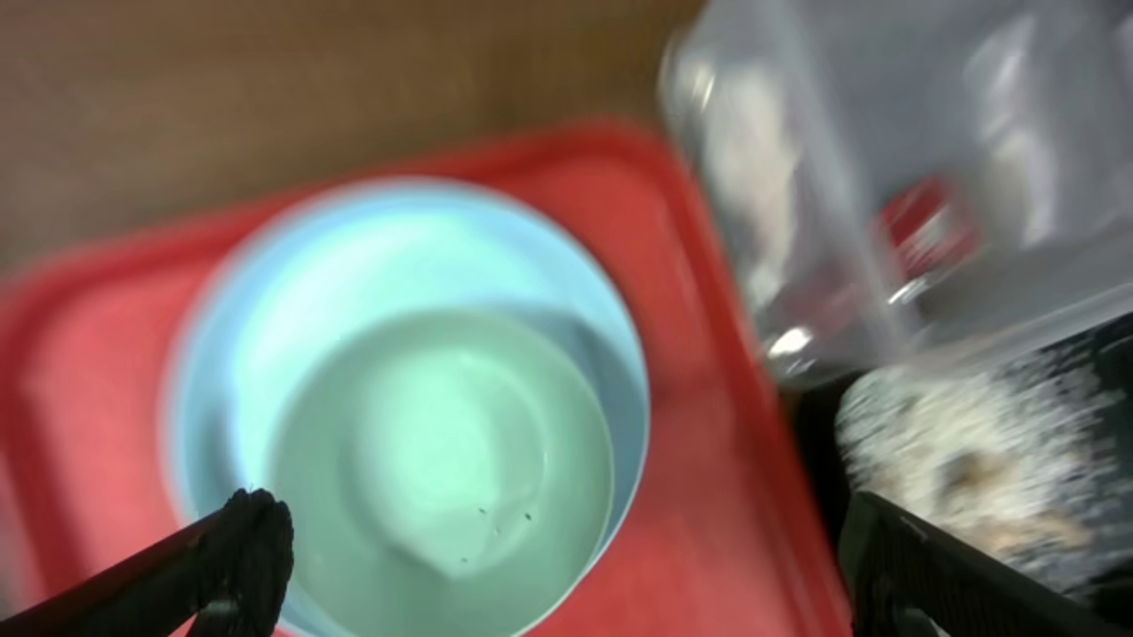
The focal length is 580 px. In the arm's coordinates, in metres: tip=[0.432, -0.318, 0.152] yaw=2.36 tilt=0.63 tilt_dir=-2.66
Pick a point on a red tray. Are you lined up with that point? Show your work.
Red tray: at (714, 568)
Going straight down, the gripper lands at: (485, 450)
Offset right in the image ≈ 0.106 m
Offset up in the image ≈ -0.056 m
Image right, in the arm's axes = (cos(yaw), sin(yaw)) = (cos(2.36), sin(2.36)) = (-0.710, 0.704)
Image up, in the arm's axes = (-sin(yaw), cos(yaw)) = (-0.704, -0.710)
Move = offset right × image right + offset up × image up = 0.106 × (-0.710, 0.704) + (-0.056) × (-0.704, -0.710) = (-0.036, 0.114) m
New position = tip + move = (0.432, -0.318) + (-0.036, 0.114) = (0.396, -0.204) m
Length of the move = √((-0.036)² + 0.114²) = 0.120 m
Lined up (within 0.02 m)? 0.120 ≥ 0.02, so no
